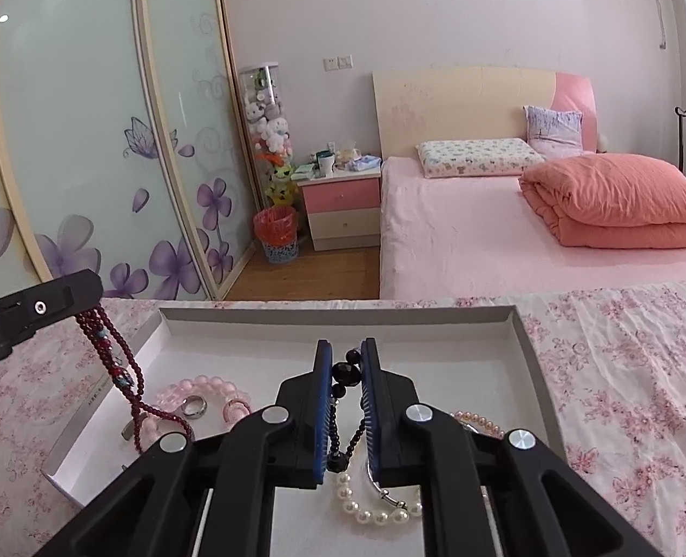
distance camera the spot at (216, 108)
Around 1.67 meters.
I'd like to know the distance between the spot at (216, 108) and the spot at (187, 293).
Around 1.07 meters.
Give the depth of the spot at (364, 490) relative to the camera.
Around 0.16 meters.
Looking at this photo, what's the depth of the spot at (187, 293)?
Around 1.48 meters.
Find out if the spot at (420, 218) is farther than 0.78 meters from the camera
Yes.
What distance is the spot at (288, 129) from the camera at?
Around 2.00 meters.
what's the real distance the spot at (288, 129) to the spot at (364, 490)
Around 2.16 meters.
